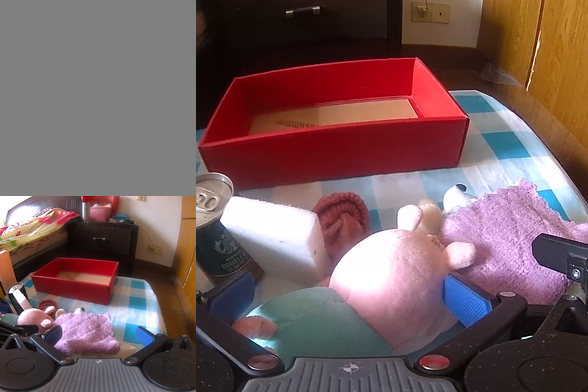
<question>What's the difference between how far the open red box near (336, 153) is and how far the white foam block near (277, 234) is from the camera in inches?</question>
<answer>Roughly 5.5 in.</answer>
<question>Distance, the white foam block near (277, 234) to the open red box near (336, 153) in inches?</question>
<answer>Roughly 6.1 in.</answer>
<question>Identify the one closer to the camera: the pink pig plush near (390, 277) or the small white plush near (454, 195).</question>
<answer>The pink pig plush.</answer>
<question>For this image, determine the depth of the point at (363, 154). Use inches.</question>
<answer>Roughly 11.8 in.</answer>
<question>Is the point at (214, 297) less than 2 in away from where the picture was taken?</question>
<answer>No.</answer>
